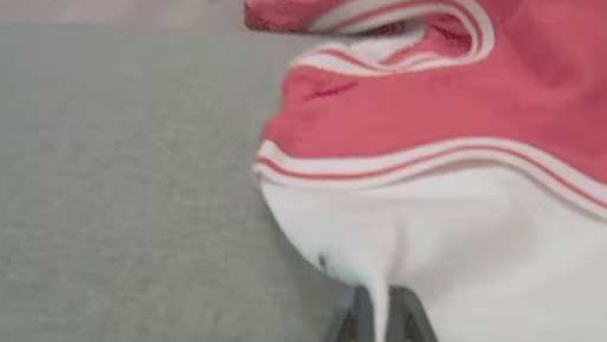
far object the spot at (600, 308) vs the spot at (133, 73): The spot at (133, 73).
viewer distance to the spot at (165, 243): 6.2 inches.
straight-line distance the spot at (479, 168) to the spot at (194, 187): 3.3 inches.
Euclidean the spot at (133, 73)–the spot at (600, 308): 7.8 inches.
depth at the spot at (240, 218): 6.5 inches.
the spot at (281, 203) distance from viewpoint: 6.1 inches.
range to the spot at (479, 168): 6.2 inches.
measured depth of the spot at (194, 187): 7.0 inches.
